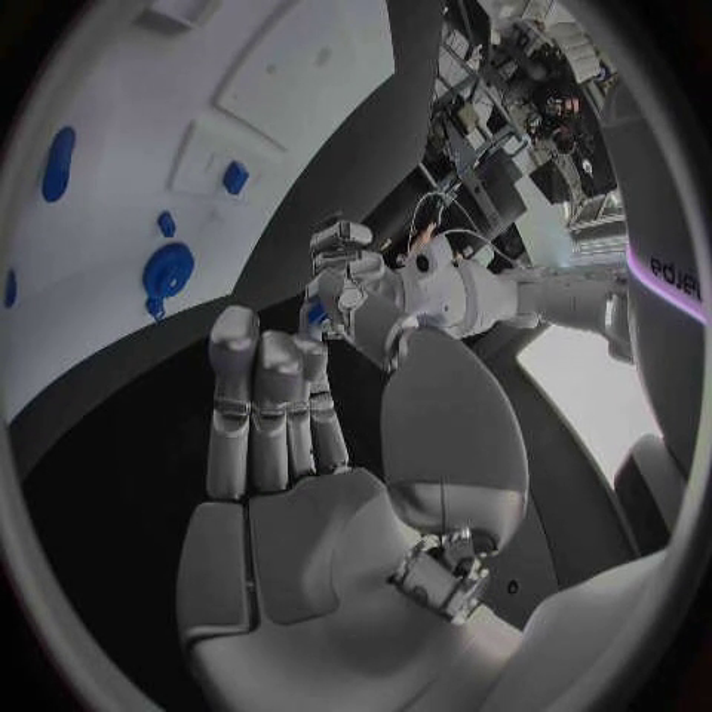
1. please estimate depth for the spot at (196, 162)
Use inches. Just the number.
4.1
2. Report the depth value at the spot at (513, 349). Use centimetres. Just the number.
229.7
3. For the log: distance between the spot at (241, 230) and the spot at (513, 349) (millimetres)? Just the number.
3246
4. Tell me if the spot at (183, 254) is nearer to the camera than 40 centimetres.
Yes.
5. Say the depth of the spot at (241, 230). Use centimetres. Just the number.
22.9
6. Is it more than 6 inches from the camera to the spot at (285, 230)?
Yes.
